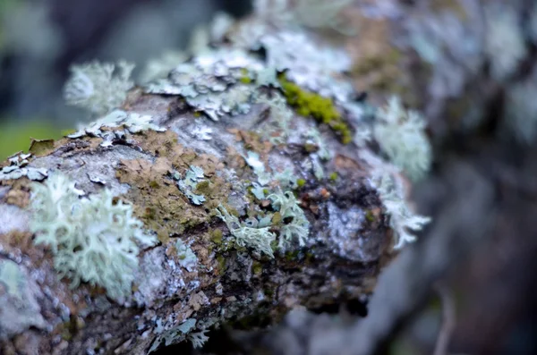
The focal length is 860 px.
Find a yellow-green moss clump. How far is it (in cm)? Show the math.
Location: (315, 107)
Edge pixels: (278, 80), (352, 135)
Size in the image = √((352 - 278)² + (135 - 80)²) = 92 px
Physical size ≈ 2.9 cm
Depth = focal length × physical size / size in the image = 860 × 2.9 / 92 = 27.1 cm
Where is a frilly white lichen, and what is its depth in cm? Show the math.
Location: (88, 235)
Edge pixels: (33, 184), (133, 277)
Size in the image = √((133 - 33)² + (277 - 184)²) = 137 px
Physical size ≈ 3.2 cm
Depth = focal length × physical size / size in the image = 860 × 3.2 / 137 = 20.1 cm
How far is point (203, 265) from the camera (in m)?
0.221
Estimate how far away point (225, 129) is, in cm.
25.0
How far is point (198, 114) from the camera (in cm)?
25.0
